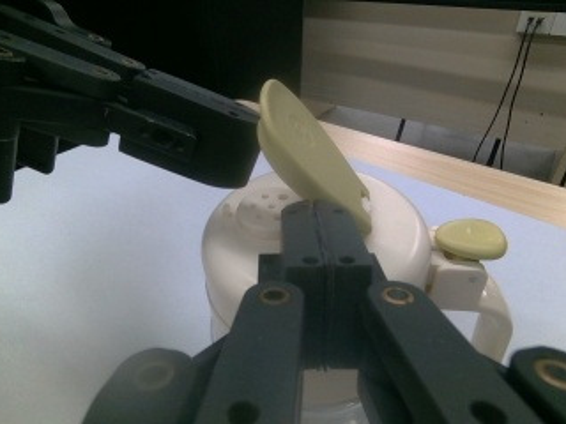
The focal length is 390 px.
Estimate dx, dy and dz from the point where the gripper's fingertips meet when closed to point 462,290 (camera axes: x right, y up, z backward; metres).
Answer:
(0.052, -0.020, -0.015)

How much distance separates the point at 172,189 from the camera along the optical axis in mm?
368

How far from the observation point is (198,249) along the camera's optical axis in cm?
29.7

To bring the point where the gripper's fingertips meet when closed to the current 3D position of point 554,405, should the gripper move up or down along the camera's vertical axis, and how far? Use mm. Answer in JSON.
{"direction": "down", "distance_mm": 16}

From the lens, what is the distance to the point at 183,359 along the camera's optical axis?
5.2 centimetres

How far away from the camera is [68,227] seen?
32.7 centimetres

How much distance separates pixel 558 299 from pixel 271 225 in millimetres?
224

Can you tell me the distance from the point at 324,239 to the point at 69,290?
0.24 metres

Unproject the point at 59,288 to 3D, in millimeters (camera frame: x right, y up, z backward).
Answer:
(-158, -54, -267)

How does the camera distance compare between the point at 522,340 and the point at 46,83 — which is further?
the point at 522,340

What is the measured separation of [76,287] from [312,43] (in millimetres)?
1605

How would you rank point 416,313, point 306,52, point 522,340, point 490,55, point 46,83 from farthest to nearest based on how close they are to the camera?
point 306,52 → point 490,55 → point 522,340 → point 46,83 → point 416,313

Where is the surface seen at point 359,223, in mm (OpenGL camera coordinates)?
(22, -3, -109)

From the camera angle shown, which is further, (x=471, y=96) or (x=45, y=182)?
(x=471, y=96)

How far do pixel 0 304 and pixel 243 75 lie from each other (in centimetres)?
95.1

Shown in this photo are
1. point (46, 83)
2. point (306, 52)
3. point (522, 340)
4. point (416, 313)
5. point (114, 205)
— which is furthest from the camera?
point (306, 52)

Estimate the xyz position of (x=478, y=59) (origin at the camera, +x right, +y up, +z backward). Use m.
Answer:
(0.645, 0.506, -1.270)

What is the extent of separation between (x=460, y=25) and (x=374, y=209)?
4.575ft

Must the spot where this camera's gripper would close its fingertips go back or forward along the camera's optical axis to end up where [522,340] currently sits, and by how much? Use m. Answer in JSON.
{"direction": "forward", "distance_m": 0.107}

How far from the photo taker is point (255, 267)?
100 millimetres

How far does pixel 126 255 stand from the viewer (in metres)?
0.29

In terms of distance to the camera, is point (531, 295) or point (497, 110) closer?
point (531, 295)

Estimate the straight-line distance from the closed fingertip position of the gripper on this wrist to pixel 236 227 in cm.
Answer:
2.6

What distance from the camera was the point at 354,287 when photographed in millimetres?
75

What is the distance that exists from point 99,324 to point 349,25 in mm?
1545

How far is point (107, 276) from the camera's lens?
276 mm

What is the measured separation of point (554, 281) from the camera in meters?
0.25
